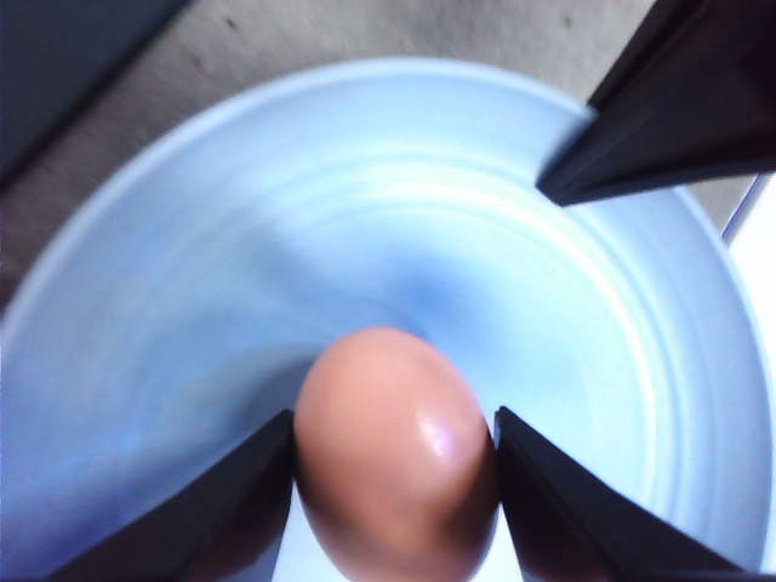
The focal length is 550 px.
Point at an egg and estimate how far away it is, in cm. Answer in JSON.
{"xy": [397, 481], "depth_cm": 10.4}
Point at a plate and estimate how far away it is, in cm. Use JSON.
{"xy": [343, 199], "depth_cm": 16.4}
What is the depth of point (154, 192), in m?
0.138
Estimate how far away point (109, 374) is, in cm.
14.5
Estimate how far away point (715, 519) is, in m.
0.175
